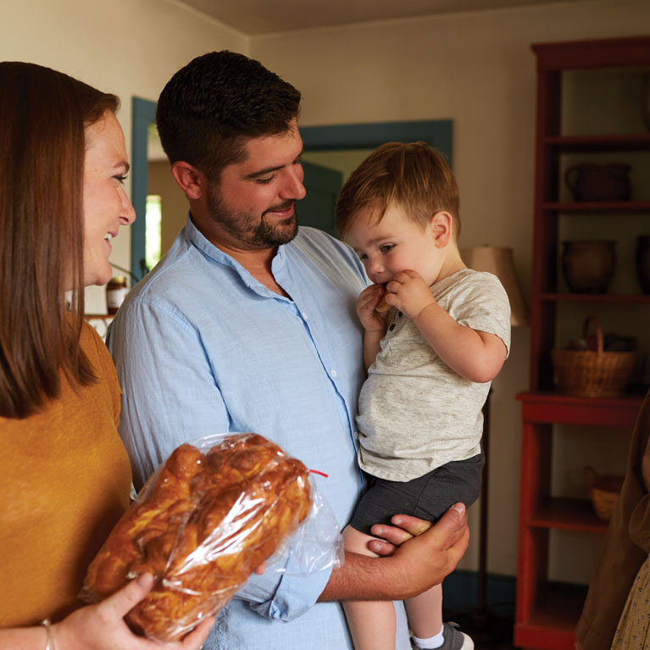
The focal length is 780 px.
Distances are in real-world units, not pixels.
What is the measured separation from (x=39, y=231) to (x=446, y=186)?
34.0 inches

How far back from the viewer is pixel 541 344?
3.70 metres

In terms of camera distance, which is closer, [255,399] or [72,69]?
[255,399]

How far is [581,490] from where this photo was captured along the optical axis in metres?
3.98

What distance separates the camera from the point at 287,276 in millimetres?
1560

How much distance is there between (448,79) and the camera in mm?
4121

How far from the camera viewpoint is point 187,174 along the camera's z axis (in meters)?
1.54

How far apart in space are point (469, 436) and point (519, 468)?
273 cm

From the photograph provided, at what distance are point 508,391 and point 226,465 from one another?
131 inches

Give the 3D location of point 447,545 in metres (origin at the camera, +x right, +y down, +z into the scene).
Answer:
(0.23, 0.41, 1.45)

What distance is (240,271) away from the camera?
1.44m

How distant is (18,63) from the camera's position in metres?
1.01

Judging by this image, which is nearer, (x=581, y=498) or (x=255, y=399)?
(x=255, y=399)

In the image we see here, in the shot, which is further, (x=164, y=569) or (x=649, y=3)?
(x=649, y=3)

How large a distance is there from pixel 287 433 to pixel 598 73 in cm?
318

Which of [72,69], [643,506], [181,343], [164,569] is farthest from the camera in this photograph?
[72,69]

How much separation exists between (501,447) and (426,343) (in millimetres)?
2761

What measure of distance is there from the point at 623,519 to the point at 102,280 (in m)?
1.66

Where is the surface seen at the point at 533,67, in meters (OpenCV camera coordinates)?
(1.06, -1.31, 3.96)

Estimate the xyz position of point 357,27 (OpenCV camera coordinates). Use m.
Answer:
(0.18, -1.63, 4.28)

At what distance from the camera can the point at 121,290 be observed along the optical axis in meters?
3.25

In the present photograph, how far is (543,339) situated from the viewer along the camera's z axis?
3732mm

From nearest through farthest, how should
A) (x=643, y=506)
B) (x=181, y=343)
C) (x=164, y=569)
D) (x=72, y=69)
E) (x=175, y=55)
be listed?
(x=164, y=569) → (x=181, y=343) → (x=643, y=506) → (x=72, y=69) → (x=175, y=55)
